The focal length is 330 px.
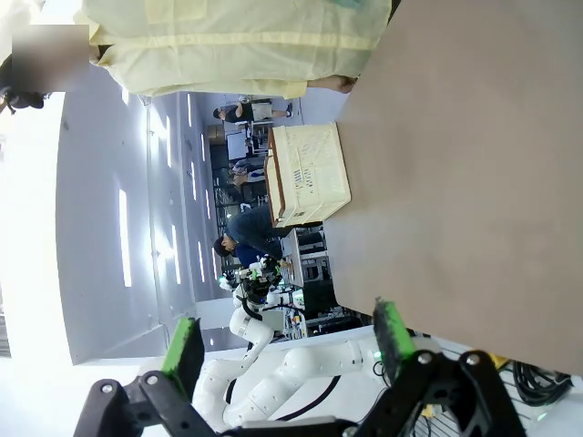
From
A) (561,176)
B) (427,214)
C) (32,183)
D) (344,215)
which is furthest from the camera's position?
(32,183)

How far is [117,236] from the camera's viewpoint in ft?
9.657

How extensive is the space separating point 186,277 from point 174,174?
1716 millimetres

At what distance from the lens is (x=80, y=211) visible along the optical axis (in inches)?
89.06

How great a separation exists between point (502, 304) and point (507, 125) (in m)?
0.236

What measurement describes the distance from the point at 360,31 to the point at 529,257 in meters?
0.613

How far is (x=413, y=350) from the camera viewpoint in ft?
0.338

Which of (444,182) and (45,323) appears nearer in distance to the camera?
(444,182)

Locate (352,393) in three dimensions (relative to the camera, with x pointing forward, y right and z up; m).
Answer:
(1.819, 0.375, -1.044)

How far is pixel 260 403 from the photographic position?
937 mm

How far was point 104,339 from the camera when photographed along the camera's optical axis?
2.283 metres

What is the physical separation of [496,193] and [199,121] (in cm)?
597.4

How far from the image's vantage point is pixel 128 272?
10.110 feet

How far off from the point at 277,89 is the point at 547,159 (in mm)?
723

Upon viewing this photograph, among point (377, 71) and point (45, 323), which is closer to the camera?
point (377, 71)

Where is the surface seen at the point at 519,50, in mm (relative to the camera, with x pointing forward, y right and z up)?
(271, 261, 198)

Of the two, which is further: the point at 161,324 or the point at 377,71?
the point at 161,324

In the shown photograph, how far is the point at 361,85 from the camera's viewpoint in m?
0.744

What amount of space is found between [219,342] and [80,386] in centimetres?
388.3

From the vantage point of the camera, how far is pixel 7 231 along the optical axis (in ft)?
5.687

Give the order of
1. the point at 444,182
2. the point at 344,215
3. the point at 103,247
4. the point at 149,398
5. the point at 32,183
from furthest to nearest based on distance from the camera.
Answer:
the point at 103,247 → the point at 32,183 → the point at 344,215 → the point at 444,182 → the point at 149,398

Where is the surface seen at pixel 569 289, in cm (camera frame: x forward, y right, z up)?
(25.5, 29.9, -7.0)

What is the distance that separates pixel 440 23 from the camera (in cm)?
39.9
